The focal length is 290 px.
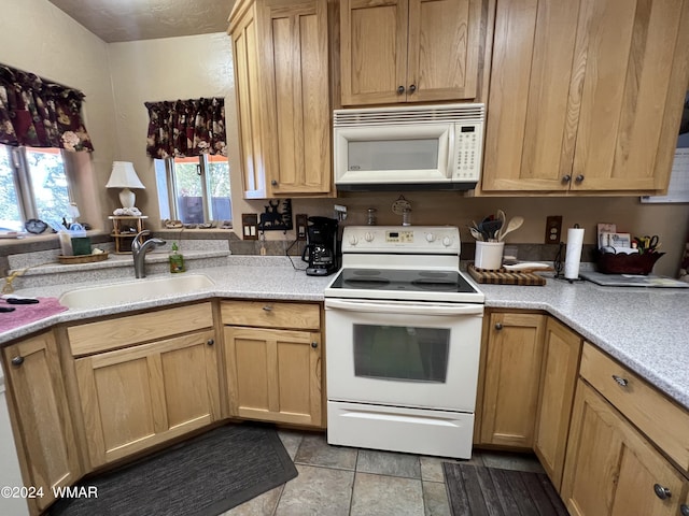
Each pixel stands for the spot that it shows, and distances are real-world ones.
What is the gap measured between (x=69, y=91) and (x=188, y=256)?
1.26 meters

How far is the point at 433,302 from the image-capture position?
1374 mm

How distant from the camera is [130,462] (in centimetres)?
155

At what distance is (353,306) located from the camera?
142cm

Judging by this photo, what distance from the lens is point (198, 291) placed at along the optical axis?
1.53m

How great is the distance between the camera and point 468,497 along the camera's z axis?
1347 mm

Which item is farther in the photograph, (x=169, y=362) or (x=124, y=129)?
(x=124, y=129)

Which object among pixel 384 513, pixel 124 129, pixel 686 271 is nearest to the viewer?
pixel 384 513

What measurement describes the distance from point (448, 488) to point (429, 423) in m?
0.28

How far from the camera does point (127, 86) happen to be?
2.17 metres

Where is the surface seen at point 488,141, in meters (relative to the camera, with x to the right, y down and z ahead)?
(0.74, -0.60, 1.51)

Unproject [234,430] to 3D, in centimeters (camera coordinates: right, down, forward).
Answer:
(-66, 104, 177)

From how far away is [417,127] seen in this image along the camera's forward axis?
149 centimetres

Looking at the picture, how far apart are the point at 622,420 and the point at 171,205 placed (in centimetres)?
281

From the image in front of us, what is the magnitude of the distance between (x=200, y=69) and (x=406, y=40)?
1488mm

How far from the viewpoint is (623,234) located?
69.2 inches

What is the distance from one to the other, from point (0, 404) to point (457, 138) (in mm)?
2136

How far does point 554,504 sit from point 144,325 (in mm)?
2054

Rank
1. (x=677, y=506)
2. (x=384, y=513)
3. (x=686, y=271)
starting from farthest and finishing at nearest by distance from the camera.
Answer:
(x=686, y=271) > (x=384, y=513) > (x=677, y=506)

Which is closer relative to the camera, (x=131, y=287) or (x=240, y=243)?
(x=131, y=287)

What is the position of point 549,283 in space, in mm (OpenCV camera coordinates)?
(1121, 138, 1611)

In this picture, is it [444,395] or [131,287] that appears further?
[131,287]

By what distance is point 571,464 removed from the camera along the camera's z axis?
45.4 inches
